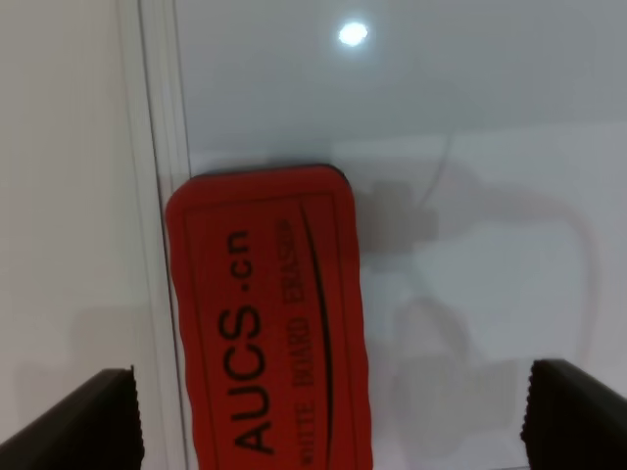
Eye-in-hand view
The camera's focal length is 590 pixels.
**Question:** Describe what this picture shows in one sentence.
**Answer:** A red AUCS.cn whiteboard eraser rests against a pale, slightly shiny surface, with two dark gripper fingertips at the lower corners of the view.

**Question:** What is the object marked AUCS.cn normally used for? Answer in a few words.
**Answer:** wiping marks off a whiteboard

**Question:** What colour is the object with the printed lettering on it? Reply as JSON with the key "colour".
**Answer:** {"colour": "red"}

**Question:** does the eraser located at (269, 324) sit further than 26 centimeters away from the lens
Return a boolean.
**Answer:** False

